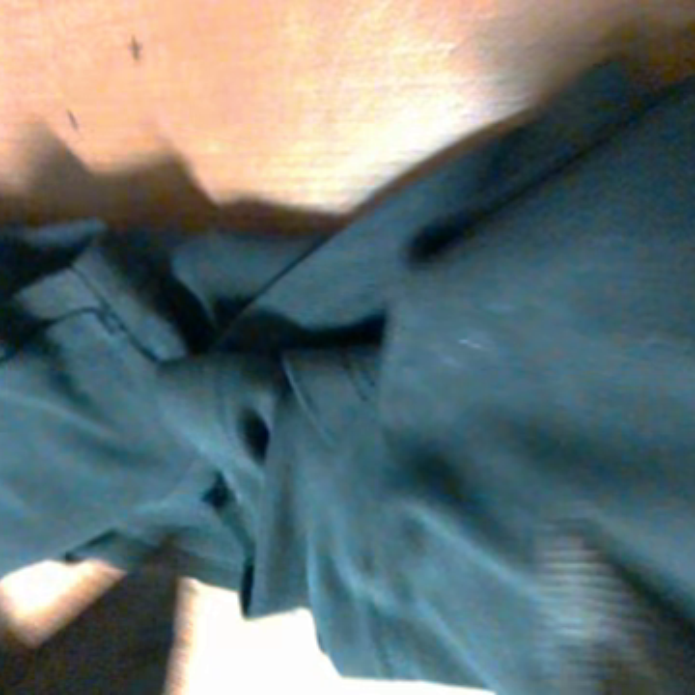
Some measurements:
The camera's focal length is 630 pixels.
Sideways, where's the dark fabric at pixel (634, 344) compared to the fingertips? Maybe 5.4 cm to the right.
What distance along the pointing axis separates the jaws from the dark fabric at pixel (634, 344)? 4.6 cm in the pointing direction.
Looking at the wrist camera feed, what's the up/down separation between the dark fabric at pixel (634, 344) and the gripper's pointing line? It's 1.8 cm up.
